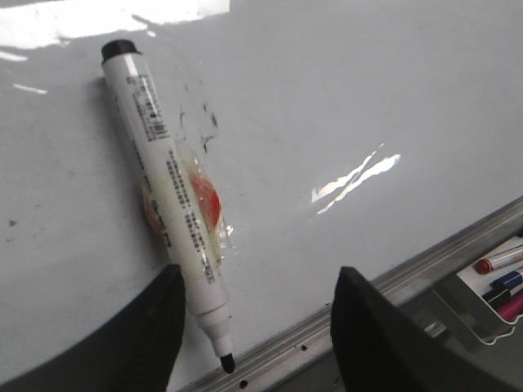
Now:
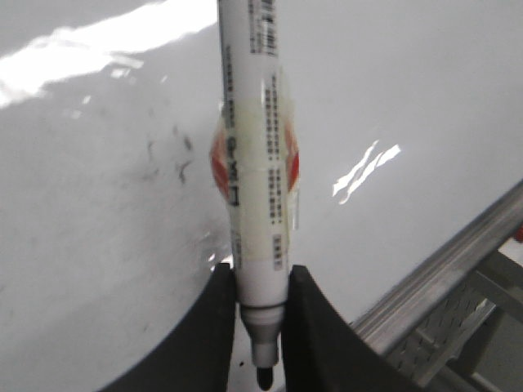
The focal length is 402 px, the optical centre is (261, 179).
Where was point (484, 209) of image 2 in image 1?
[457, 231]
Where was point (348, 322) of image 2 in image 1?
[324, 307]
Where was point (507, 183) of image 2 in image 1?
[481, 212]
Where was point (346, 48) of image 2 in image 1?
[366, 63]
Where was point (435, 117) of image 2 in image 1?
[430, 140]
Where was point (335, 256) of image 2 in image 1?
[323, 246]
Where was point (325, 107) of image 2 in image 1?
[338, 111]
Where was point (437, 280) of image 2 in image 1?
[407, 284]
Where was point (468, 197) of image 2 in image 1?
[446, 217]
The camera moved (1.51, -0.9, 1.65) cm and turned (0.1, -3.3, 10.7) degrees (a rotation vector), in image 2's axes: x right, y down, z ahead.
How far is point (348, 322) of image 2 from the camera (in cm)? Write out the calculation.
Match in image 1: (324, 307)
Lens distortion: small
With the camera's turn undone = (324, 307) rotated by (-0.1, 3.3, -10.7) degrees = (371, 293)
Parallax in y = 293 - 322 = -29 px
Pixels from centre = 293 - 179 = 114 px
Depth = (focal length × move down - pixels from centre × move ahead) / parallax = (402 × (-0.9) - 114 × 1.65) / (-29) = (-361.8 - 188.1) / (-29) = -549.9 / (-29) = 19.0 cm
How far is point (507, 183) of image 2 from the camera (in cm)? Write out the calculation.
Match in image 1: (481, 212)
Lens distortion: small
With the camera's turn undone = (481, 212) rotated by (-0.1, 3.3, -10.7) degrees = (514, 169)
Parallax in y = 169 - 183 = -14 px
Pixels from centre = 169 - 179 = -10 px
Depth = (focal length × move down - pixels from centre × move ahead) / parallax = (402 × (-0.9) - (-10) × 1.65) / (-14) = (-361.8 - (-16.5)) / (-14) = -345.3 / (-14) = 24.7 cm
